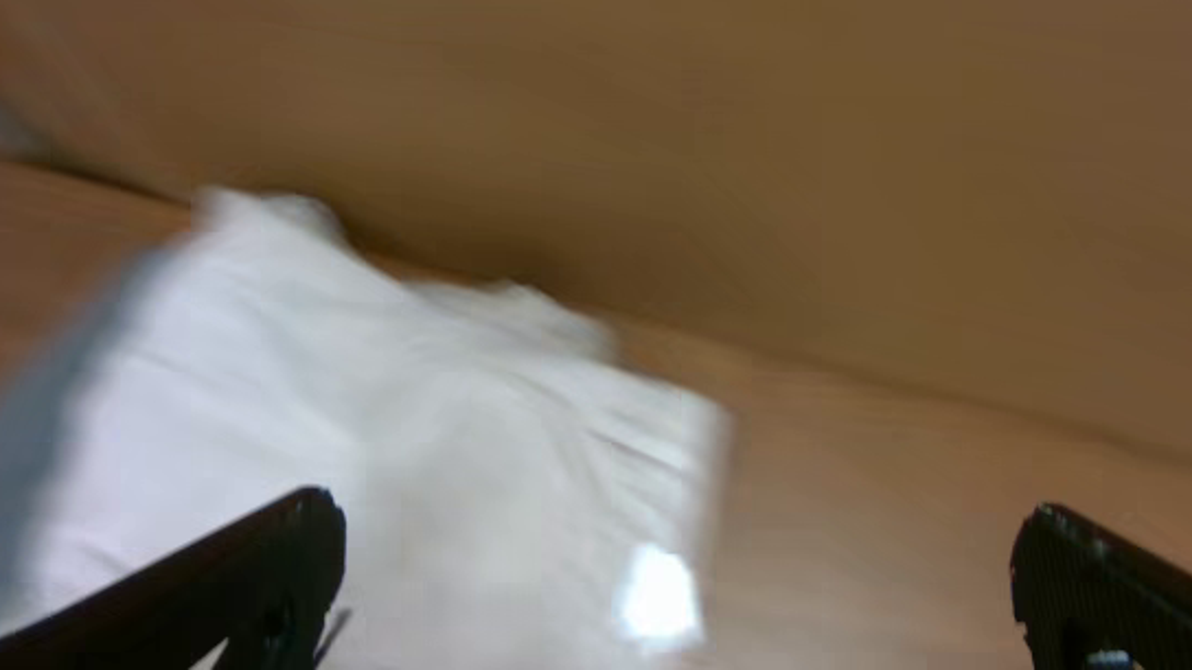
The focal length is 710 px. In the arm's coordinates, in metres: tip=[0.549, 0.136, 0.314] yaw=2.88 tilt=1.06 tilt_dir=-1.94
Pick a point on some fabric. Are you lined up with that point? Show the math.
Fabric: at (434, 397)
Going straight down, the gripper lands: below the image
Error right in the image ≈ -0.073 m
Error up in the image ≈ 0.119 m
Image right, in the arm's axes = (cos(yaw), sin(yaw)) = (cos(2.88), sin(2.88)) = (-0.966, 0.259)
Image up, in the arm's axes = (-sin(yaw), cos(yaw)) = (-0.259, -0.966)
Move = error right × image right + error up × image up = -0.073 × (-0.966, 0.259) + 0.119 × (-0.259, -0.966) = (0.040, -0.134) m
Target = tip + move = (0.549, 0.136) + (0.040, -0.134) = (0.589, 0.002) m
Distance to move = √(0.040² + (-0.134)²) = 0.140 m
Lined up (within 0.02 m)? 0.140 ≥ 0.02, so no
